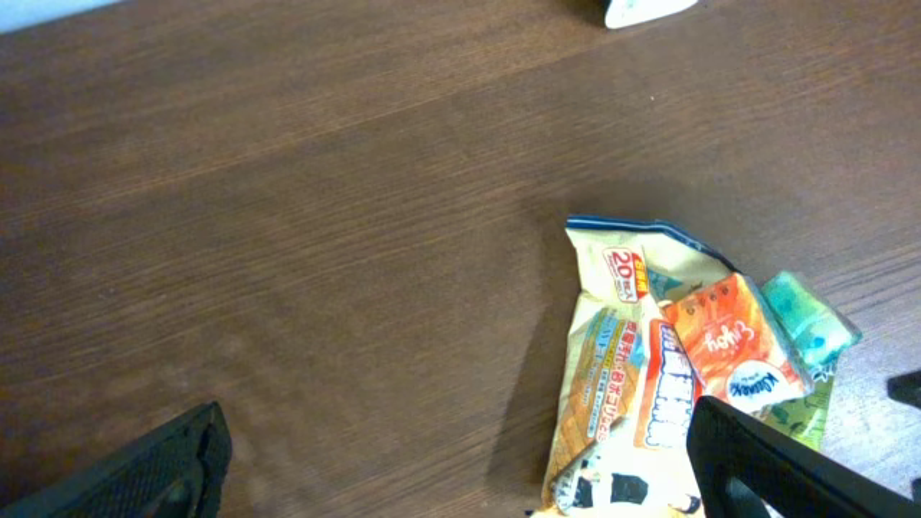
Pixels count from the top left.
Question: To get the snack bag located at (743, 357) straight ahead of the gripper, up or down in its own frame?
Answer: down

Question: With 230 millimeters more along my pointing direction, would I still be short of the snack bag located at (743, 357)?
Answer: no

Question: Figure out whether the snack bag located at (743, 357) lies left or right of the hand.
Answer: right

